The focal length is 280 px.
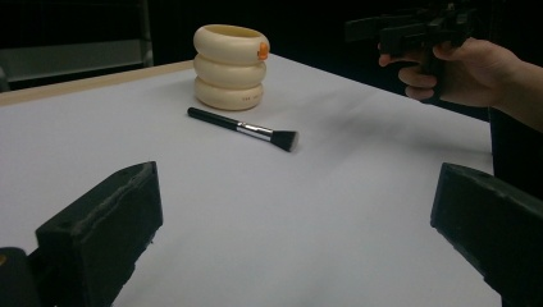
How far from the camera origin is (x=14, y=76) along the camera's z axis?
133.4 centimetres

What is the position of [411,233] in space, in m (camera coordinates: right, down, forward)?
(0.126, 0.072, 0.248)

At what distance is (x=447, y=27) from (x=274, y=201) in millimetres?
241

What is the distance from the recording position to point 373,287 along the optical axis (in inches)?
7.79

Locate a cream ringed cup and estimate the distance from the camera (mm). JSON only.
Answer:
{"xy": [229, 69], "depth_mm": 360}

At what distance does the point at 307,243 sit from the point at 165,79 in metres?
0.36

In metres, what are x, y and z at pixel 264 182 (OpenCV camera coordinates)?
(-0.007, 0.028, 0.276)

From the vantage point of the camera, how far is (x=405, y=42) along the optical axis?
26.4 cm

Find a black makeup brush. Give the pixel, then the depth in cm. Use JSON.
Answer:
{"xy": [246, 129], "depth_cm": 34.5}

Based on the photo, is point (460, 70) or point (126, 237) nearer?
point (126, 237)

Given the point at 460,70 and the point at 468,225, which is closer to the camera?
the point at 468,225

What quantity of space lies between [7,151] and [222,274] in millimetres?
240

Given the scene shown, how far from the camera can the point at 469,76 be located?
34.2cm

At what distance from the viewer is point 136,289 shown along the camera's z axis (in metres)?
0.17

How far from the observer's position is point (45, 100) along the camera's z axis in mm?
346

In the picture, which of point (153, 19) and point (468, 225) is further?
point (153, 19)

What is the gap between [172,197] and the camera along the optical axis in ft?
0.79

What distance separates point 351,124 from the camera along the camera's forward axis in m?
0.42

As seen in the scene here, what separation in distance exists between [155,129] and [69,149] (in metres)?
0.09
